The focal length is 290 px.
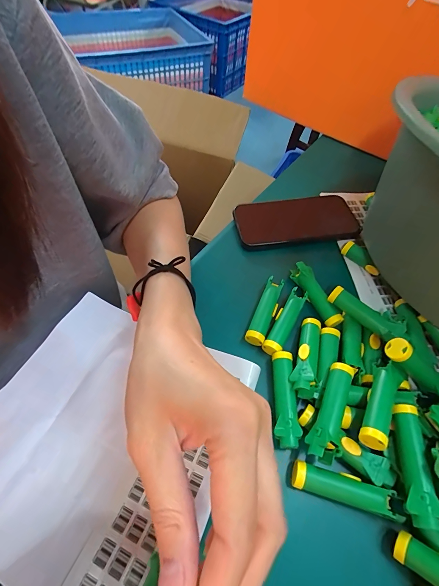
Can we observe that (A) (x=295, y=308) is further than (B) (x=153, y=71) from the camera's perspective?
No

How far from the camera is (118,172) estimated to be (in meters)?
0.265

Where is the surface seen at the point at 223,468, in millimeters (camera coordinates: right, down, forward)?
(2, 74, 123)

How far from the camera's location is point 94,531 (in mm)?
213

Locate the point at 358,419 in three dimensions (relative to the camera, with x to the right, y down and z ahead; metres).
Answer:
(0.121, 0.111, 0.256)

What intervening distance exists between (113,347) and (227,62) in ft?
8.336

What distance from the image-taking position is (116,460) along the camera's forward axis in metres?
0.241

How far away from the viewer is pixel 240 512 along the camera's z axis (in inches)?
4.56

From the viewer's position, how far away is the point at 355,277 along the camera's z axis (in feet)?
1.184

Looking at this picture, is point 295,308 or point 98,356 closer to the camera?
point 98,356

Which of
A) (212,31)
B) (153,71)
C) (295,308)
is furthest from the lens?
(212,31)

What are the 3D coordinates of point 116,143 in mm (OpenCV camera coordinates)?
(-94, -136, 268)

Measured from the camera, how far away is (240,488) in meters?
0.119

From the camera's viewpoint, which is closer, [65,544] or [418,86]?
[65,544]

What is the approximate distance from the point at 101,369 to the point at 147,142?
225mm

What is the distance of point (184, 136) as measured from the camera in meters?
1.067

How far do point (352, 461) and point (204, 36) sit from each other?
238.7 cm

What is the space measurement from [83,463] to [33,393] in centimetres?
7.7

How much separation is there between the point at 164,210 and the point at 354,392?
25.0 centimetres

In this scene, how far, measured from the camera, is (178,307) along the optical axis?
8.03 inches

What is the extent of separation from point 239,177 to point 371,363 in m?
0.769

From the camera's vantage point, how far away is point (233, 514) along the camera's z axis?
11.6 centimetres

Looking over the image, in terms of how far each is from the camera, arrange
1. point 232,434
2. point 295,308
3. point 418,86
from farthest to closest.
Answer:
point 418,86
point 295,308
point 232,434
